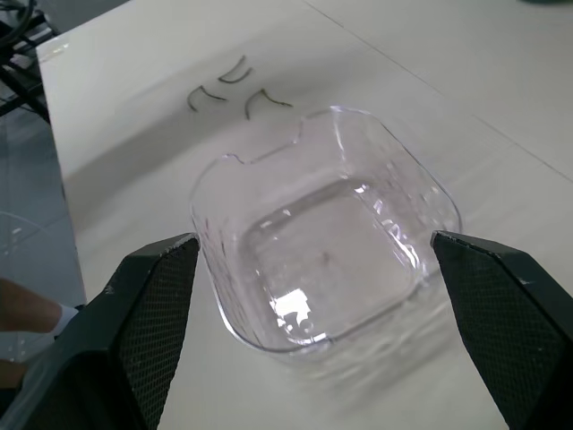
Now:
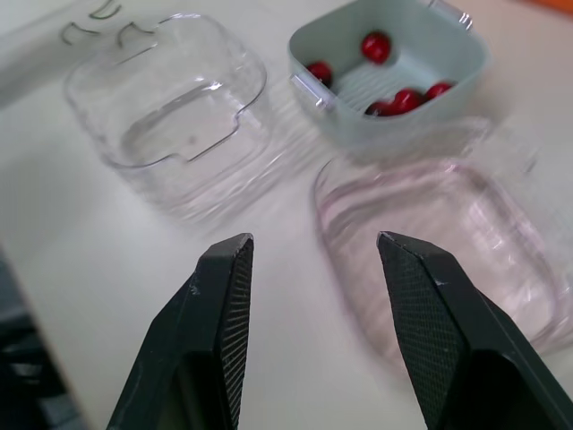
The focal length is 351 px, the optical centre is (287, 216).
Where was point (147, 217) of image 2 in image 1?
[265, 364]
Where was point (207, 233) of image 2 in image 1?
[342, 410]
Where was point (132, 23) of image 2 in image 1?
[262, 91]
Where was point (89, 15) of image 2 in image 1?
[218, 78]
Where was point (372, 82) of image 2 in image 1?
out of view
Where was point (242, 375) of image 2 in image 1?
on the gripper
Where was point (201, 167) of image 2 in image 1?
[337, 302]
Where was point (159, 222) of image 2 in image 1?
[280, 376]
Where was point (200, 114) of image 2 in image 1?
[337, 220]
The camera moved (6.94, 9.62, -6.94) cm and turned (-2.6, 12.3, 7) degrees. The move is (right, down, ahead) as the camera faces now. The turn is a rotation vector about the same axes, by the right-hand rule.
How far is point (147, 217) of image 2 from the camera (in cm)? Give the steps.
In image 1: (265, 364)
Lens distortion: small
Without the rotation = (265, 364) rotated by (2.6, -12.3, -7) degrees = (206, 356)
Disparity in y = 356 - 217 = 139 px
Pixels from centre = 356 - 216 = 140 px
Depth = (focal length * move down - pixels from centre * move ahead) / disparity = (351 * 9.62 - 140 * (-6.94)) / 139 = (3376.62 - (-971.6)) / 139 = 4348.22 / 139 = 31.3 cm
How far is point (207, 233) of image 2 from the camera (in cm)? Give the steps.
In image 1: (342, 410)
Lens distortion: small
Without the rotation = (342, 410) rotated by (2.6, -12.3, -7) degrees = (287, 383)
Disparity in y = 383 - 233 = 150 px
Pixels from centre = 383 - 216 = 167 px
Depth = (focal length * move down - pixels from centre * move ahead) / disparity = (351 * 9.62 - 167 * (-6.94)) / 150 = (3376.62 - (-1158.98)) / 150 = 4535.6 / 150 = 30.2 cm
